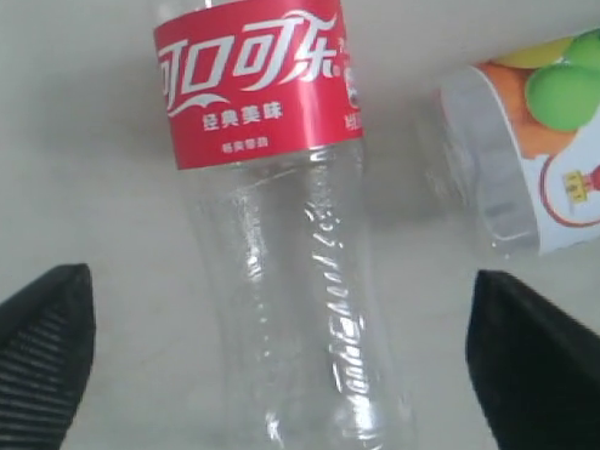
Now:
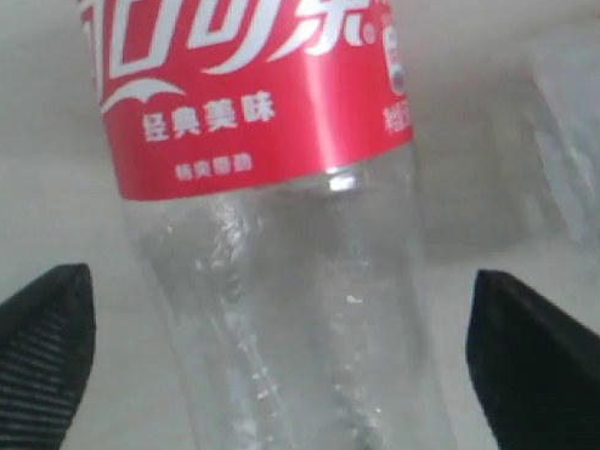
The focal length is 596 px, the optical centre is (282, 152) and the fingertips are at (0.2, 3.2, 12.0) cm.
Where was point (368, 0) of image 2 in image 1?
[336, 51]
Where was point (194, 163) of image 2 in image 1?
[234, 142]
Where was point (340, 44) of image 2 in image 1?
[319, 76]
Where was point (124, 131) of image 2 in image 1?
[188, 125]
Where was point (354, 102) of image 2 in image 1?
[327, 109]
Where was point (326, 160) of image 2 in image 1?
[309, 142]
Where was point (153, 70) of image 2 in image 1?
[210, 89]
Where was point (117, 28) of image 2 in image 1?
[189, 64]
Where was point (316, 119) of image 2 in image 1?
[305, 118]
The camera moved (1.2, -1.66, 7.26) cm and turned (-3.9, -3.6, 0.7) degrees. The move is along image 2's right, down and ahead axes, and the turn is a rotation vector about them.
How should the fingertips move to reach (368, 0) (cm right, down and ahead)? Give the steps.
In image 1: (336, 51)
Lens distortion: small
Corrected for the turn = (336, 51) rotated by (3.9, 3.6, -0.7) degrees = (374, 7)
Shift in y = 7 - 0 = 7 px, too small to triangulate
Depth: about 10.8 cm
Right of the camera = (x - centre x) * depth / focal length = (368 - 282) * 10.8 / 596 = 1.6 cm
Down from the camera = (y - centre y) * depth / focal length = (0 - 152) * 10.8 / 596 = -2.8 cm
Offset = (right, down, depth) - fingertips = (1.6, -2.8, 10.8) - (0.2, 3.2, 12.0) = (1.4, -6.0, -1.2) cm
Would closing now pinch that exact spot? no
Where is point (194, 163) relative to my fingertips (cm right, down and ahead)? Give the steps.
In image 1: (234, 142)
Lens distortion: small
Corrected for the turn = (234, 142) rotated by (3.9, 3.6, -0.7) degrees = (271, 102)
Shift in x = 271 - 194 = 77 px
Pixels from centre = 271 - 282 = -11 px
Depth = (focal length * move right - pixels from centre * move ahead) / shift = (596 * 1.2 - (-11) * 7.26) / 77 = (715.2 - (-79.86)) / 77 = 795.06 / 77 = 10.3 cm
Right of the camera = (x - centre x) * depth / focal length = (194 - 282) * 10.3 / 596 = -1.5 cm
Down from the camera = (y - centre y) * depth / focal length = (163 - 152) * 10.3 / 596 = 0.2 cm
Offset = (right, down, depth) - fingertips = (-1.5, 0.2, 10.3) - (0.2, 3.2, 12.0) = (-1.7, -3.0, -1.7) cm
Would closing now pinch that exact spot? no
